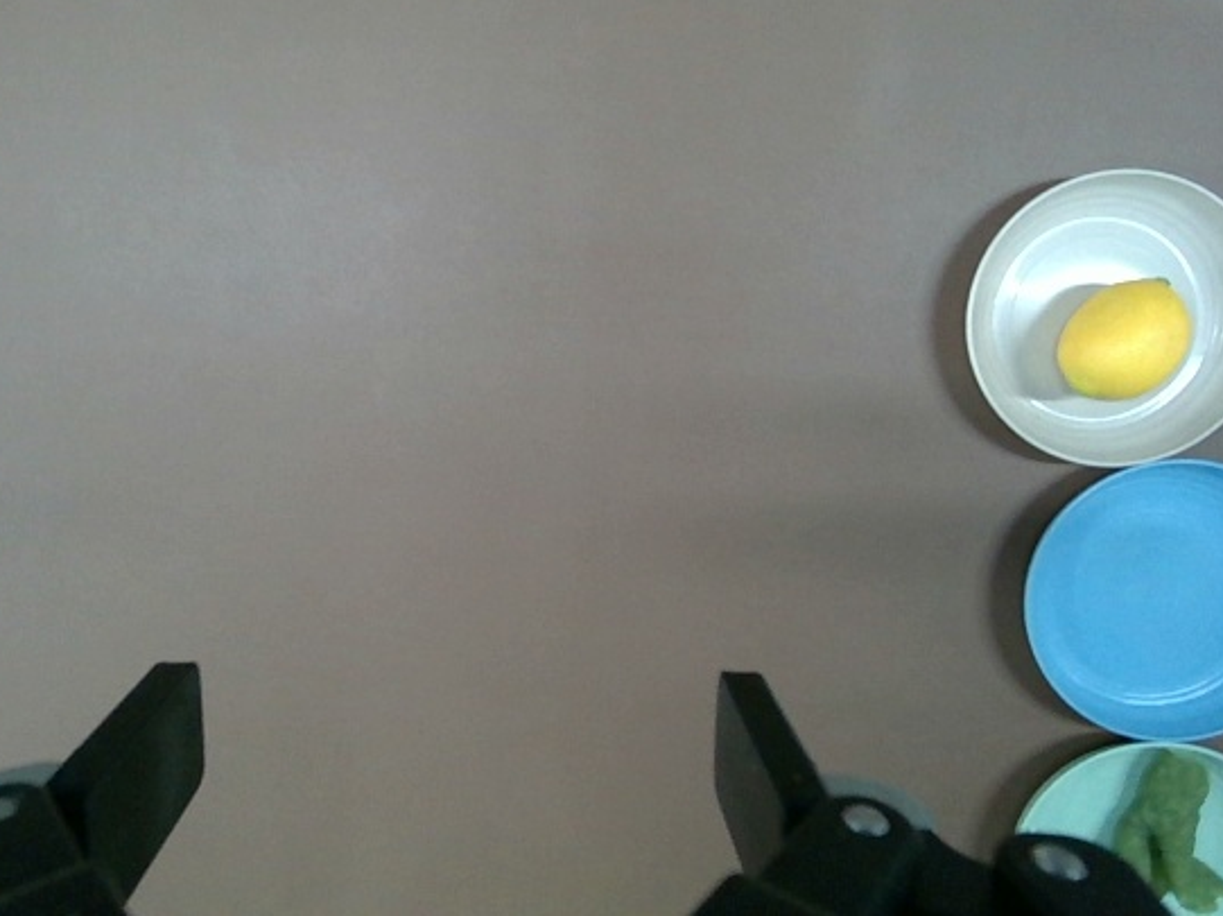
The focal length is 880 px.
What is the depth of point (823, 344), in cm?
61.2
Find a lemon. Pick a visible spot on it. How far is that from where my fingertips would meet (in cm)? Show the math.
Where the fingertips would meet: pixel (460, 714), depth ≈ 16.4 cm
Lemon: pixel (1129, 338), depth ≈ 53.1 cm
Forward = object depth - fingertip depth = 53.1 - 16.4 = 36.7 cm
Right of the fingertips ≈ 38.5 cm
Down from the fingertips ≈ -9.0 cm
Distance = √(forward² + right² + down²) = √(36.7² + 38.5² + (-9.0)²) = 53.9 cm
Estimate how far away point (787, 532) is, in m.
0.62
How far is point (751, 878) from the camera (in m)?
0.09
